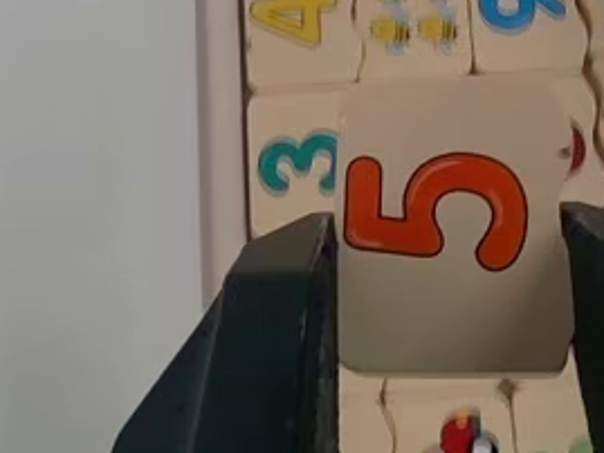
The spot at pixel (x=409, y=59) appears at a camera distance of 8 in.
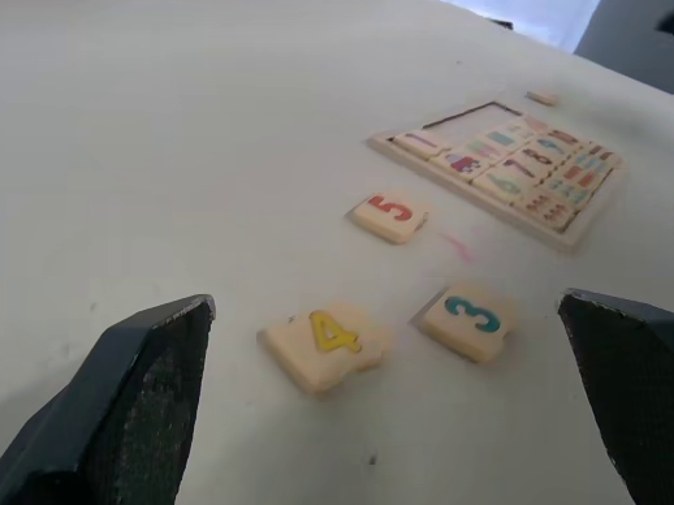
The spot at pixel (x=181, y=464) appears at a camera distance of 3 in.
